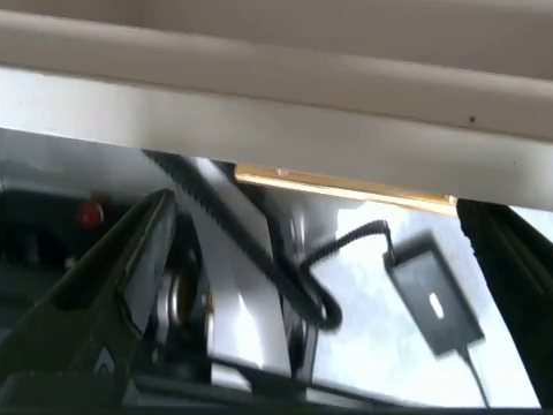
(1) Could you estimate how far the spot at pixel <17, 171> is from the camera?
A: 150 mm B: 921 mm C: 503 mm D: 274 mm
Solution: C
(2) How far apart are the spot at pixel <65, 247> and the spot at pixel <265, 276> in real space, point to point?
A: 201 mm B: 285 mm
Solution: B
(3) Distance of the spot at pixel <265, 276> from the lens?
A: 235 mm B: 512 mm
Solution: B
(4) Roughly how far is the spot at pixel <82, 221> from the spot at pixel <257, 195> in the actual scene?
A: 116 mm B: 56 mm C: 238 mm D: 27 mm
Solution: C
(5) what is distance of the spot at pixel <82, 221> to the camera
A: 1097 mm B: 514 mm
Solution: B
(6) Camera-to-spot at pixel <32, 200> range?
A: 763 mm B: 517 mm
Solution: B
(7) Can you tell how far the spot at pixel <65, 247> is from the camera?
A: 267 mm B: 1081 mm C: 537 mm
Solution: C
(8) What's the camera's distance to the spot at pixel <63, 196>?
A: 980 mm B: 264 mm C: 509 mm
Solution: C
